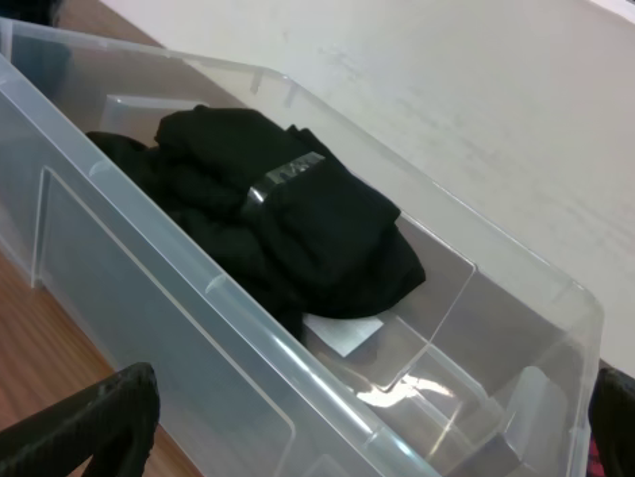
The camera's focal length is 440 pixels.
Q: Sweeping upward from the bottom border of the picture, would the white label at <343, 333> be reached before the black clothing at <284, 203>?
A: yes
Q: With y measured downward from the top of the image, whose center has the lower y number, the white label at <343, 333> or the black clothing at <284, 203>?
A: the black clothing
